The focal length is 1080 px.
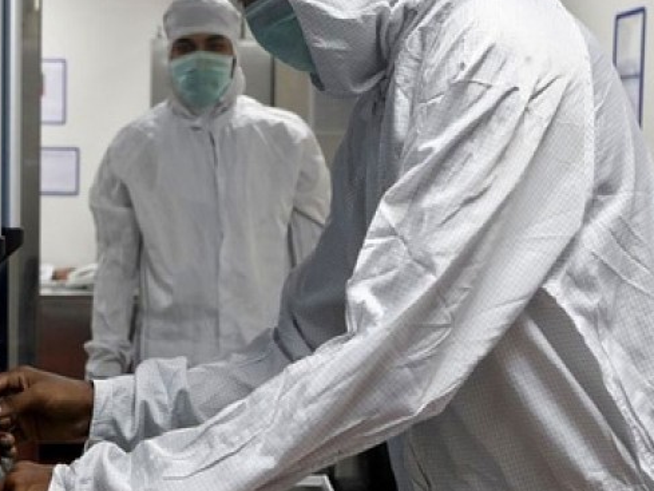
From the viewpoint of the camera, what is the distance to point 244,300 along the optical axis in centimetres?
274

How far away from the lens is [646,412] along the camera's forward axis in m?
0.97

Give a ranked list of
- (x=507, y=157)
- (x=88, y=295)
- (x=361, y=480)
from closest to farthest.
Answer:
(x=507, y=157)
(x=361, y=480)
(x=88, y=295)

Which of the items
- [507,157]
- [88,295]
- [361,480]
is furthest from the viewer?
[88,295]

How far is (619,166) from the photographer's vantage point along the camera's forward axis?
1.00 meters

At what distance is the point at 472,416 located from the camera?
99 cm

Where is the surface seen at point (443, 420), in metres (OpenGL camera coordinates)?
(0.11, -0.16, -1.02)

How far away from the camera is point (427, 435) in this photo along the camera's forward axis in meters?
1.04

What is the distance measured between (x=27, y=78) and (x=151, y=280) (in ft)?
3.08

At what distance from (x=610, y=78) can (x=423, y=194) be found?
10.7 inches

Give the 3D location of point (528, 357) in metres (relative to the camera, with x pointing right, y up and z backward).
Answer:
(0.18, -0.10, -0.95)

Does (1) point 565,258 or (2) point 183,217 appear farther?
(2) point 183,217

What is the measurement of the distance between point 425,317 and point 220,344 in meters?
1.94

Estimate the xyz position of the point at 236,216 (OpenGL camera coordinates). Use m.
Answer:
(-0.23, 0.08, -2.77)

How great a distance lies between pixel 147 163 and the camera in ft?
9.15

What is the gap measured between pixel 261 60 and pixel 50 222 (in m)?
1.65

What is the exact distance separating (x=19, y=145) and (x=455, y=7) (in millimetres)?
460

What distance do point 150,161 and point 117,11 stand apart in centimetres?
254

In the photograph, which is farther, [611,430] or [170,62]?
[170,62]

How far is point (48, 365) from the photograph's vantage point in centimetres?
409

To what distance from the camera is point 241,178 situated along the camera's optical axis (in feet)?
9.16

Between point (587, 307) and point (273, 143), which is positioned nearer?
point (587, 307)

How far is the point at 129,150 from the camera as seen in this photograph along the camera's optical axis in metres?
2.79
